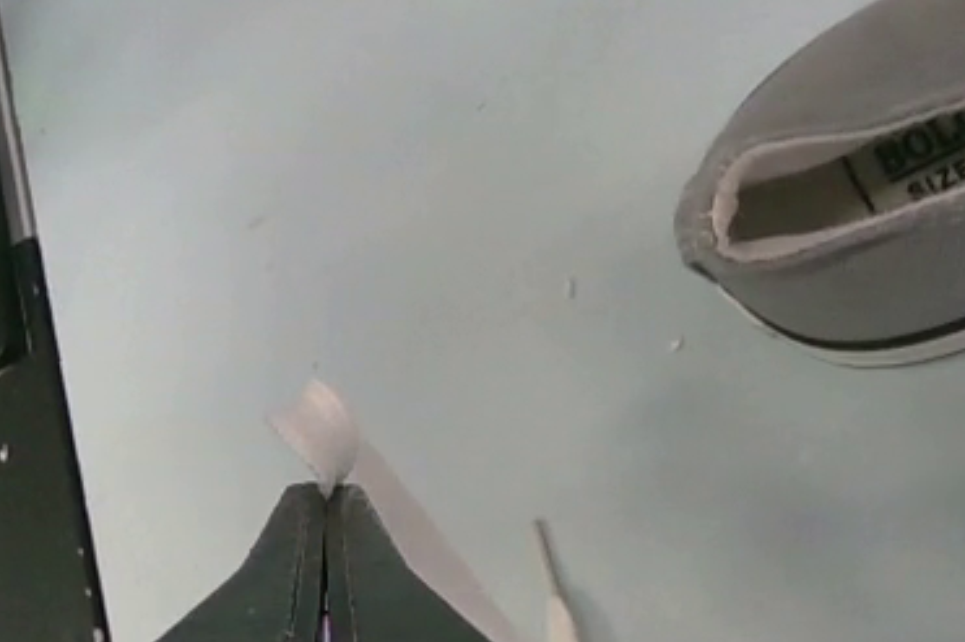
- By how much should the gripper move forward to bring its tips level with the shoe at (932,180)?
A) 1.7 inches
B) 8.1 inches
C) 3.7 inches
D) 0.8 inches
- A) 1.7 inches
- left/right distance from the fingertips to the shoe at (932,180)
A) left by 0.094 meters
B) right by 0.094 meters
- B) right by 0.094 meters
